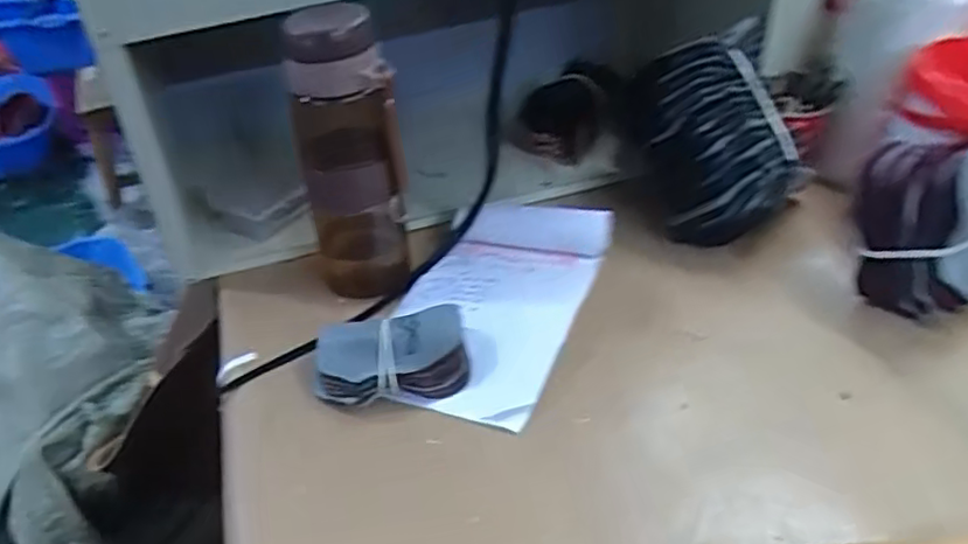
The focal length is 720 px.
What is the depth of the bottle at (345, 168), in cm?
57.9
